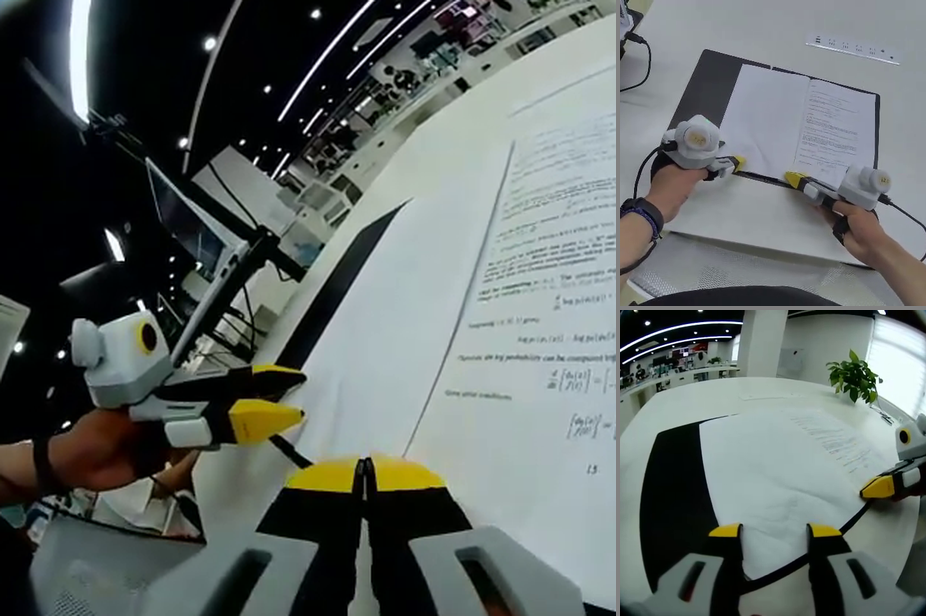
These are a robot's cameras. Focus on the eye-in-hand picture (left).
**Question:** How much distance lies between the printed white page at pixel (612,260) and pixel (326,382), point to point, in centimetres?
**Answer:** about 19.5 centimetres

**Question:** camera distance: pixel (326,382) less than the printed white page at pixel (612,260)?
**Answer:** no

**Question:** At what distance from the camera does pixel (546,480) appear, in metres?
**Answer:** about 0.055 metres

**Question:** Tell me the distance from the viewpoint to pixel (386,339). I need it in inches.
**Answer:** about 7.4 inches

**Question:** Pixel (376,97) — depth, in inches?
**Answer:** about 181.3 inches

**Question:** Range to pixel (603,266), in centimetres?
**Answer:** about 7.5 centimetres

